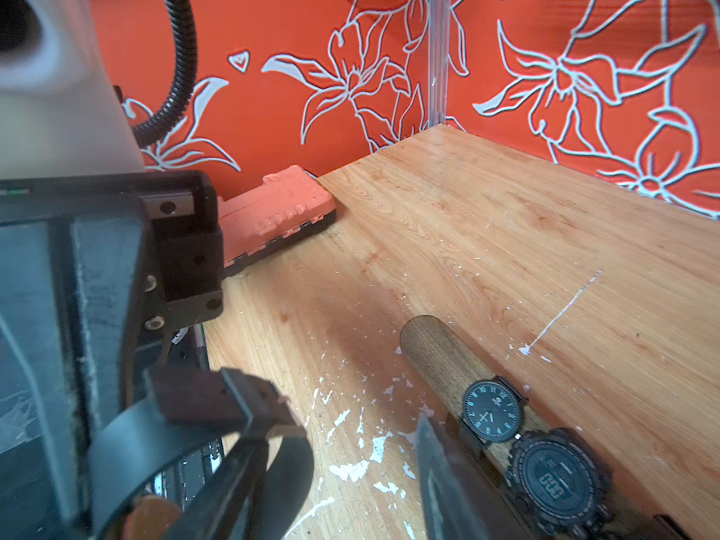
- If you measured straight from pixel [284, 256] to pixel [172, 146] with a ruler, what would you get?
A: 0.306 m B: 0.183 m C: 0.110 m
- A
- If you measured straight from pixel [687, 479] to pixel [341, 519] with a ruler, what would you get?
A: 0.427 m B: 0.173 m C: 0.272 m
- C
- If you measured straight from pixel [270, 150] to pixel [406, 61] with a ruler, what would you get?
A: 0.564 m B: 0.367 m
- B
